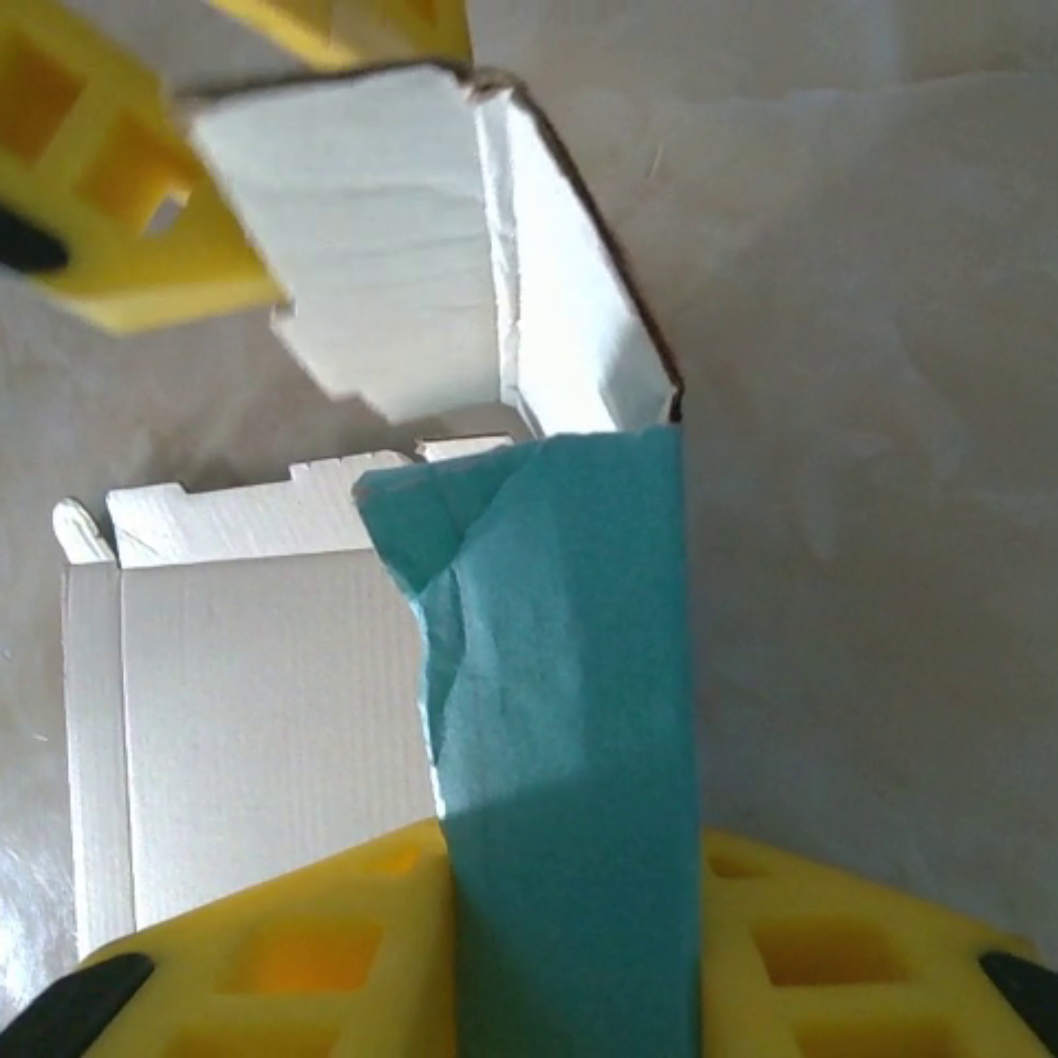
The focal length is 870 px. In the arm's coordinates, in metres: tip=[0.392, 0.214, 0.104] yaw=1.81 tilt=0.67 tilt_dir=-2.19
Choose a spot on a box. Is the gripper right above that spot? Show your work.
Box: at (241, 640)
Going straight down, the gripper lands at: (774, 726)
Gap right in the image ≈ -0.147 m
Gap up in the image ≈ 0.013 m
Image right, in the arm's axes = (cos(yaw), sin(yaw)) = (cos(1.81), sin(1.81)) = (-0.237, 0.972)
Image up, in the arm's axes = (-sin(yaw), cos(yaw)) = (-0.972, -0.237)
Move = gap right × image right + gap up × image up = -0.147 × (-0.237, 0.972) + 0.013 × (-0.972, -0.237) = (0.022, -0.146) m
New position = tip + move = (0.392, 0.214) + (0.022, -0.146) = (0.414, 0.068) m
Distance to move = √(0.022² + (-0.146)²) = 0.148 m
Lined up (within 0.02 m)? 0.148 ≥ 0.02, so no
